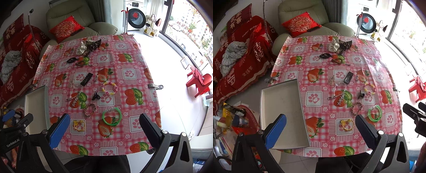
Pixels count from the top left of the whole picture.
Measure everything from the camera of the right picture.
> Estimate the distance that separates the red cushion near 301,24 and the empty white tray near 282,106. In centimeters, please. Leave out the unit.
102.7
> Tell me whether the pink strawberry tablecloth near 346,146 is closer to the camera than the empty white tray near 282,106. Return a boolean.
true
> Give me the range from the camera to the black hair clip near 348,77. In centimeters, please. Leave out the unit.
38.6
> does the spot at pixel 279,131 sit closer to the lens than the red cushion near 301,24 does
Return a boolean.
true
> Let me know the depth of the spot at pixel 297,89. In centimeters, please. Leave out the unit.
37.3
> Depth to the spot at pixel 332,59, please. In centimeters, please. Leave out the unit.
43.1
